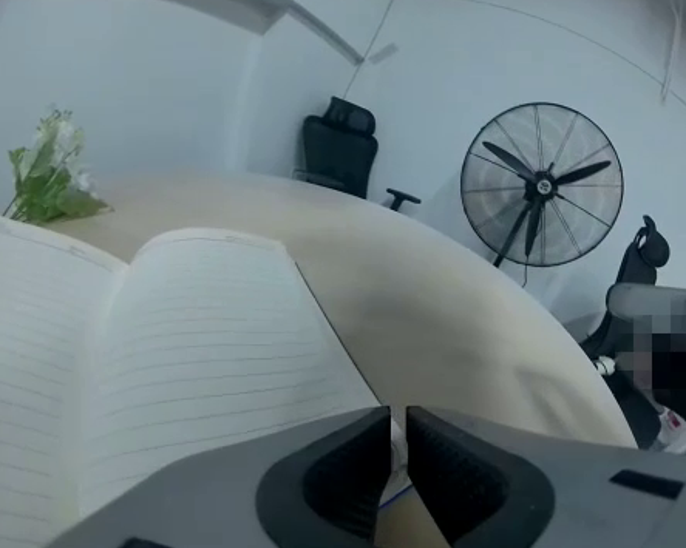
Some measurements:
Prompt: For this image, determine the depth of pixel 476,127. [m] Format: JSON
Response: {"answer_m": 1.150}

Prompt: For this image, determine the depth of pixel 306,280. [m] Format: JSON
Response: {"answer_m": 0.230}

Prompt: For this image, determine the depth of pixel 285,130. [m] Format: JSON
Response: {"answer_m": 1.204}

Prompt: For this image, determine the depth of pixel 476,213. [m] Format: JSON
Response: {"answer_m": 1.055}

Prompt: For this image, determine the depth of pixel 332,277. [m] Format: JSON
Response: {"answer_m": 0.249}

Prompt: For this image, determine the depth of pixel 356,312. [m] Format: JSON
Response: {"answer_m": 0.204}

